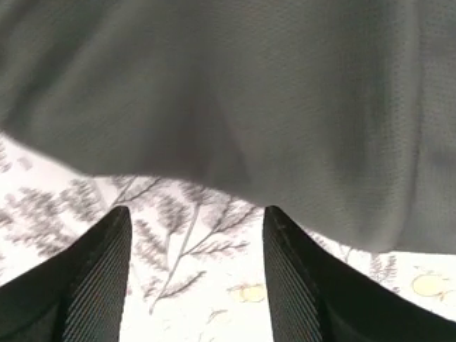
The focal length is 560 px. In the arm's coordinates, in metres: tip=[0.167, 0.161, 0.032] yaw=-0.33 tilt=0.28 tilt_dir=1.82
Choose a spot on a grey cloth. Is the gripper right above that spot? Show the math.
Grey cloth: at (361, 16)
Where the gripper would land: (208, 164)
Gap right in the picture ~ 0.037 m
Gap up in the picture ~ 0.051 m
Picture right, in the arm's axes = (cos(yaw), sin(yaw)) = (cos(-0.33), sin(-0.33)) = (0.946, -0.324)
Picture up, in the arm's axes = (-sin(yaw), cos(yaw)) = (0.324, 0.946)
Move = gap right * picture right + gap up * picture up = 0.037 * (0.946, -0.324) + 0.051 * (0.324, 0.946) = (0.052, 0.036) m
Goal = tip + move = (0.167, 0.161) + (0.052, 0.036) = (0.219, 0.197) m
Distance to move = sqrt(0.052**2 + 0.036**2) = 0.063 m
Lined up (within 0.02 m)? 0.063 >= 0.02, so no
